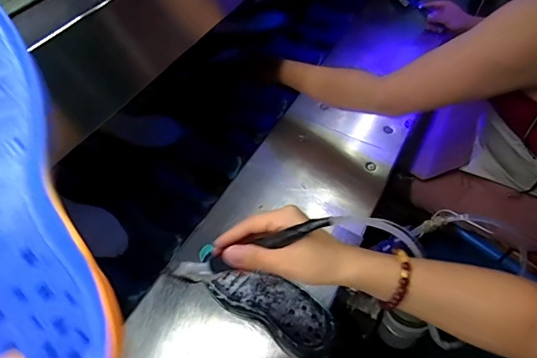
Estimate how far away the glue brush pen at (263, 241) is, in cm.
37.7
